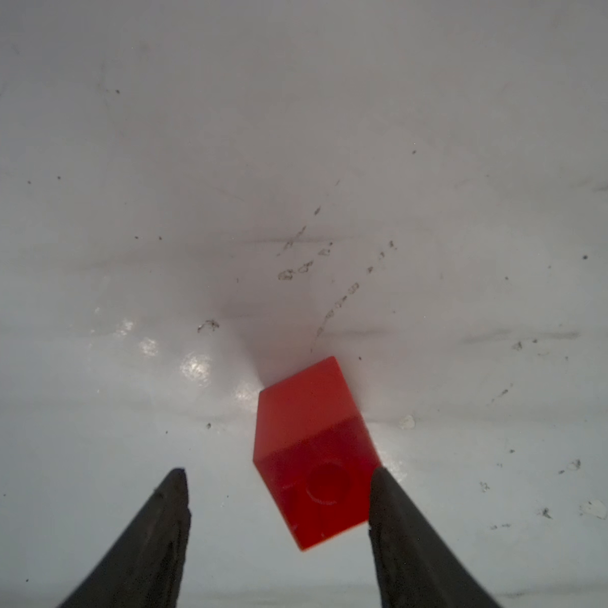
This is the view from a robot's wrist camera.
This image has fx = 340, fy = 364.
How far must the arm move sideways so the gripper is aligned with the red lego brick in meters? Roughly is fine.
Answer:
0.01 to the right
